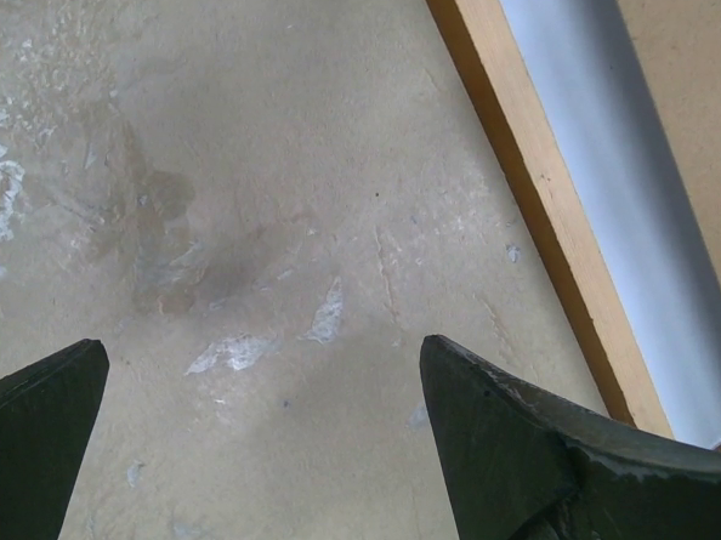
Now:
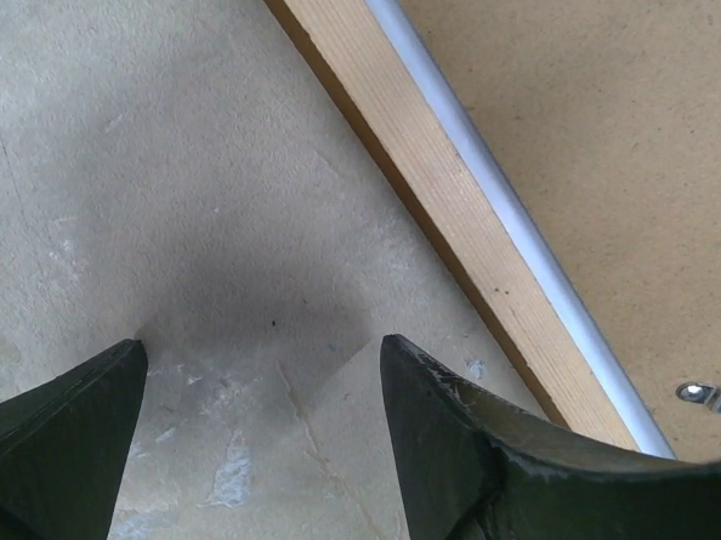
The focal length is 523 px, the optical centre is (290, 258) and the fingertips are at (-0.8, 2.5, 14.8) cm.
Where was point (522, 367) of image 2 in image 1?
[550, 250]
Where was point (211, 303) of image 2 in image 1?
[336, 173]
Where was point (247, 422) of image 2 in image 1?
[345, 272]
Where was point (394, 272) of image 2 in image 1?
[465, 167]
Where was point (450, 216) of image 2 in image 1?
[523, 126]
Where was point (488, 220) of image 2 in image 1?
[543, 128]
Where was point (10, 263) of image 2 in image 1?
[202, 121]
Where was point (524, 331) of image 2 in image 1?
[558, 211]
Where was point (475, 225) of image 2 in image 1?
[535, 132]
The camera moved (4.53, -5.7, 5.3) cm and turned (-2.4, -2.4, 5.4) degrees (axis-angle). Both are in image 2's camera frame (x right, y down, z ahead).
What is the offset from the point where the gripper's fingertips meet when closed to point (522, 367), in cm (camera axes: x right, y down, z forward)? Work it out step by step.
In image 1: (550, 250)
Lens distortion: small
With the camera's turn undone = (550, 250) rotated by (2.4, 2.4, -5.4) degrees = (576, 202)
Parallax in y = 202 − 367 = -165 px
Pixels from centre = 202 − 258 = -56 px
Depth = (focal length × move down − pixels from centre × move ahead) / parallax = (523 × (-5.7) − (-56) × 5.3) / (-165) = (-2981.1 − (-296.8)) / (-165) = -2684.3 / (-165) = 16.3 cm
Right of the camera = (x − centre x) × depth / focal length = (522 − 290) × 16.3 / 523 = 7.2 cm
Down from the camera = (y − centre y) × depth / focal length = (367 − 258) × 16.3 / 523 = 3.4 cm
Offset = (right, down, depth) − fingertips = (7.2, 3.4, 16.3) − (-0.8, 2.5, 14.8) = (8.0, 0.9, 1.5) cm
Would closing now pinch that exact spot? no
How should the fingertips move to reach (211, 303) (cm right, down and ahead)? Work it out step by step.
In image 1: (336, 173)
Lens distortion: small
With the camera's turn undone = (336, 173) rotated by (2.4, 2.4, -5.4) degrees = (349, 145)
Parallax in y = 145 − 303 = -158 px
Pixels from centre = 145 − 258 = -113 px
Depth = (focal length × move down − pixels from centre × move ahead) / parallax = (523 × (-5.7) − (-113) × 5.3) / (-158) = (-2981.1 − (-598.9)) / (-158) = -2382.2 / (-158) = 15.1 cm
Right of the camera = (x − centre x) × depth / focal length = (211 − 290) × 15.1 / 523 = -2.3 cm
Down from the camera = (y − centre y) × depth / focal length = (303 − 258) × 15.1 / 523 = 1.3 cm
Offset = (right, down, depth) − fingertips = (-2.3, 1.3, 15.1) − (-0.8, 2.5, 14.8) = (-1.5, -1.2, 0.3) cm
Would closing now pinch that exact spot? maybe
